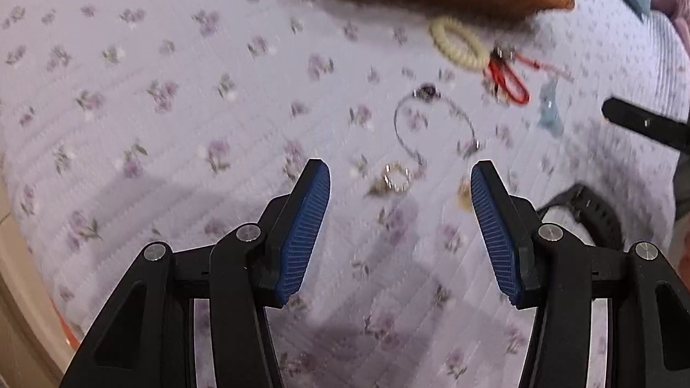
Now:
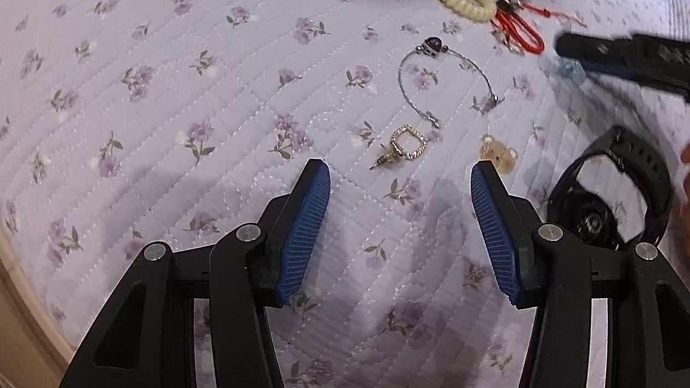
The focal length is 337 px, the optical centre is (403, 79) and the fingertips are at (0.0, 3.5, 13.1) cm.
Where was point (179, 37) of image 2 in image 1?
[202, 58]
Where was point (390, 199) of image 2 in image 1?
[377, 223]
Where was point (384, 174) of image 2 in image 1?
[374, 202]
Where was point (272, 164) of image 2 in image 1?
[280, 183]
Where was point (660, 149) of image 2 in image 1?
[616, 206]
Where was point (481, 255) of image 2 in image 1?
[449, 279]
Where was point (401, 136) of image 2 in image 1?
[391, 171]
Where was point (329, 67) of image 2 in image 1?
[335, 103]
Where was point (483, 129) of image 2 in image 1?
[462, 171]
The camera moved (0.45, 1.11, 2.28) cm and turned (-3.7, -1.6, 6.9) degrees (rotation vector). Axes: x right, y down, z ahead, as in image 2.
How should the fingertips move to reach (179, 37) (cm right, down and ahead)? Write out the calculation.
Match in image 1: (202, 58)
Lens distortion: too large to triangulate
Depth ≈ 13.2 cm
Right of the camera ≈ -10.6 cm
Down from the camera ≈ -2.0 cm
Offset = (right, down, depth) - fingertips = (-10.6, -2.0, 13.2) - (0.0, 3.5, 13.1) = (-10.6, -5.5, 0.1) cm
Would closing now pinch that exact spot? no
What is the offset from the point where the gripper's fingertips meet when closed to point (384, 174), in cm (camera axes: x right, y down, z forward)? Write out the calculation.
Match in image 1: (374, 202)
Lens distortion: small
Without the rotation = (374, 202) rotated by (3.7, 1.6, -6.9) degrees = (397, 180)
Disparity in x = 397 - 384 = 13 px
Pixels from centre = 397 - 403 = -6 px
Depth = (focal length · move right - pixels from centre · move ahead) / disparity = (337 · 0.45 - (-6) · 2.28) / 13 = (151.65 - (-13.68)) / 13 = 165.33 / 13 = 12.7 cm
Right of the camera = (x - centre x) · depth / focal length = (384 - 403) · 12.7 / 337 = -0.7 cm
Down from the camera = (y - centre y) · depth / focal length = (174 - 79) · 12.7 / 337 = 3.6 cm
Offset = (right, down, depth) - fingertips = (-0.7, 3.6, 12.7) - (0.0, 3.5, 13.1) = (-0.7, 0.1, -0.4) cm
Would closing now pinch that exact spot? yes
